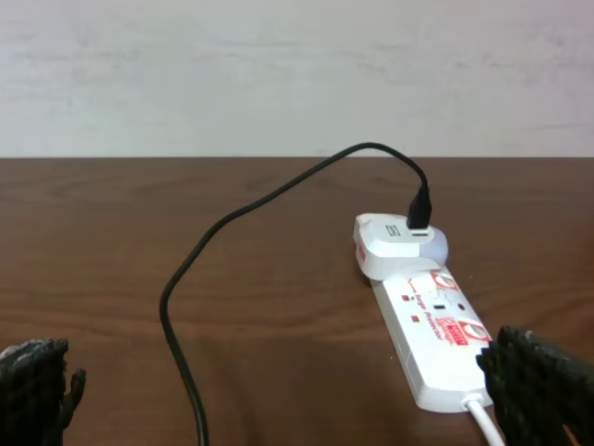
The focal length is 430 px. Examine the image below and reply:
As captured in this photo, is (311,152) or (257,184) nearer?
(257,184)

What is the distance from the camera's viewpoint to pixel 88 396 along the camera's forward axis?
27.0 cm

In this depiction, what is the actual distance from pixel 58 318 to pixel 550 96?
0.657m

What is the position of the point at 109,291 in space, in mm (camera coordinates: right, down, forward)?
(-162, 59, 356)

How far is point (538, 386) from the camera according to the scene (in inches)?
3.25

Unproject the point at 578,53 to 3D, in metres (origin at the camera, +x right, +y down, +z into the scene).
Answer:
(0.368, -0.223, 0.579)

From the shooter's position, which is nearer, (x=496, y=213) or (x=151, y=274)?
(x=151, y=274)

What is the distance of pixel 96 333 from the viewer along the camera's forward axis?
315 millimetres

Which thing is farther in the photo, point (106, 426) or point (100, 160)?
point (100, 160)

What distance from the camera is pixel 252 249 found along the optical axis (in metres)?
0.420

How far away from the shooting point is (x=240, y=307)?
350 mm

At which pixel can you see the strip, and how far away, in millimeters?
(441, 332), 305 millimeters

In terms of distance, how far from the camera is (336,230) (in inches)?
18.06

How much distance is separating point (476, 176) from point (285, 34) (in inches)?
12.41

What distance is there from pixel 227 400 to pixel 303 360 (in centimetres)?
6.2

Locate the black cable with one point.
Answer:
[197,249]

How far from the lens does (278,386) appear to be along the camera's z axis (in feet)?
0.945

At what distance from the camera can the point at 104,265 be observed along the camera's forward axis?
0.386m

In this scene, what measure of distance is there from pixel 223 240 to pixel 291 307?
11.7 cm
